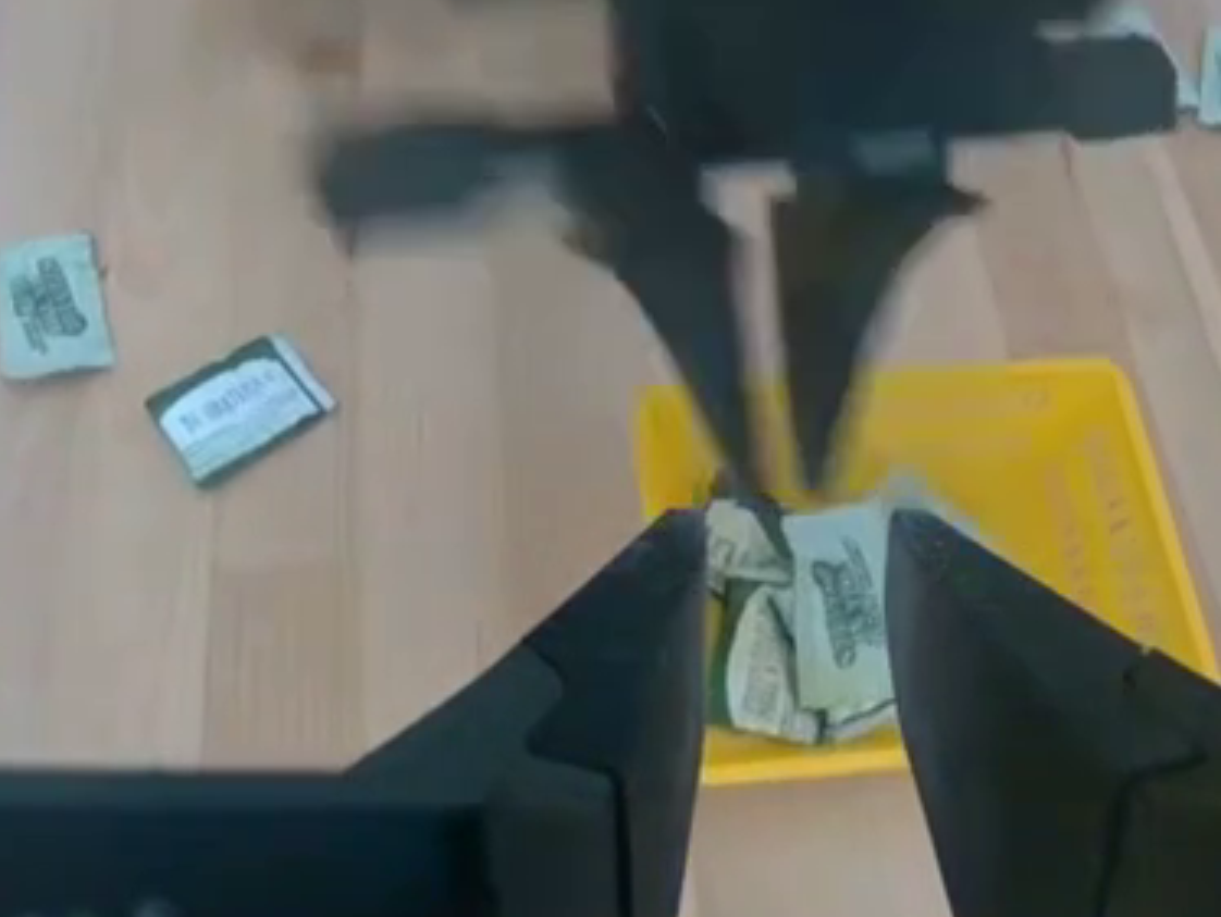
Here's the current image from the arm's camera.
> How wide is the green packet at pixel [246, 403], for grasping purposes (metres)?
roughly 0.050 m
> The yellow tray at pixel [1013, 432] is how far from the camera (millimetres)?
roughly 349 mm
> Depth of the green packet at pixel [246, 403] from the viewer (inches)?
roughly 14.1 in
